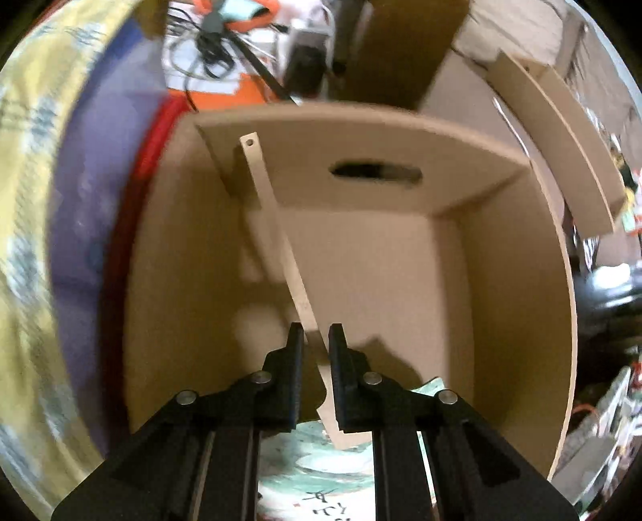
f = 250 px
Work out how far the cardboard box near (501, 281) is from the camera's viewpoint. 5.9 in
Work out how far pixel (245, 318) is from the camera's viewpoint. 7.1 in
Work out how far pixel (453, 146) is from the camera's viewpoint. 5.2 in
Work out how far the thin pale strip near (280, 240) is from the camera's viewpoint. 4.6 in
Work out how far pixel (240, 327) is from the camera's viewpoint. 7.0 in
Work out how far pixel (458, 265) is from the camera's viewpoint. 8.1 in
Give me the range from the camera to pixel (516, 183). 5.0 in
Which is nearer to us in this shot, pixel (348, 102) or pixel (286, 389)? Pixel (286, 389)
